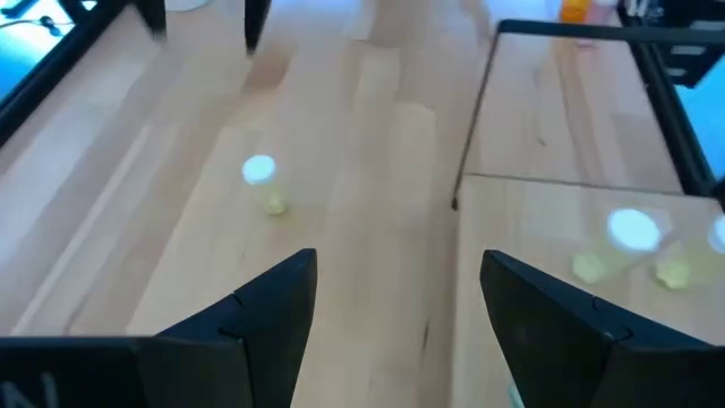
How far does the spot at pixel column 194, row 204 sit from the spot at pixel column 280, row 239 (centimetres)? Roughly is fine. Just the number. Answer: 10
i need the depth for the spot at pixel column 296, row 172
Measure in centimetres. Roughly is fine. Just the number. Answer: 38
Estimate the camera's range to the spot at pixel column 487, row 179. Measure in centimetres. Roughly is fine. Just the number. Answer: 31
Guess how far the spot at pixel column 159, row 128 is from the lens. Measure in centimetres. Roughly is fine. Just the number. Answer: 42
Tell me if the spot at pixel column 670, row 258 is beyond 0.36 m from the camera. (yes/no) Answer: no
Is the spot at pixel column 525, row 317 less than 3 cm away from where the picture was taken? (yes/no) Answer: no
